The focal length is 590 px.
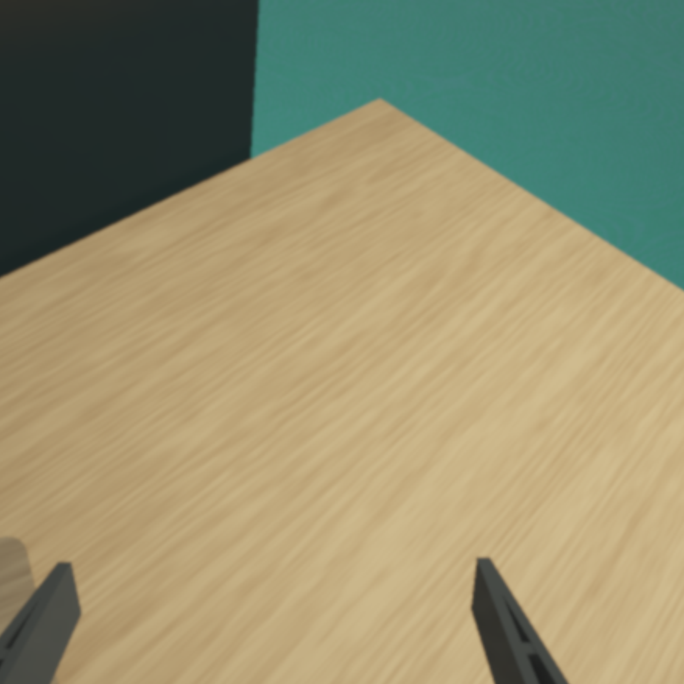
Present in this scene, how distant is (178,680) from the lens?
0.328 metres

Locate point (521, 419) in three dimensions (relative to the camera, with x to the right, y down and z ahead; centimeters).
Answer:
(14.3, 6.2, 47.9)

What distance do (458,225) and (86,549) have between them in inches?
17.81

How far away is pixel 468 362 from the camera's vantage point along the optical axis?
1.662ft

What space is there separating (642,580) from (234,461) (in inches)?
11.54

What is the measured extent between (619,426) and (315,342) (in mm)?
257

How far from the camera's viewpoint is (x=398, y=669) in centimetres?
35.2

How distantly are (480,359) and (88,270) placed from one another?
0.344m

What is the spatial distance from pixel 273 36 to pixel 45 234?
77.92 inches

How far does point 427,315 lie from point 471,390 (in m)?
0.082

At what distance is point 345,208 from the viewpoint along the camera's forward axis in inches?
23.74

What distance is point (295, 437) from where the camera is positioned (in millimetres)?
435

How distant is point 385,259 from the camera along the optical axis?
22.31 inches

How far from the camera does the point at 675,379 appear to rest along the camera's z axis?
1.753ft

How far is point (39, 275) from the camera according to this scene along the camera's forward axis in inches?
19.15

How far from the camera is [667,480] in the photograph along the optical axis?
46.8 centimetres

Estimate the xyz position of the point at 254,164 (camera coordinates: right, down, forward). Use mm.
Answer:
(-92, -186, 622)

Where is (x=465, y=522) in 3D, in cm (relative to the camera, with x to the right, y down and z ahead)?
(8.6, 12.7, 41.7)
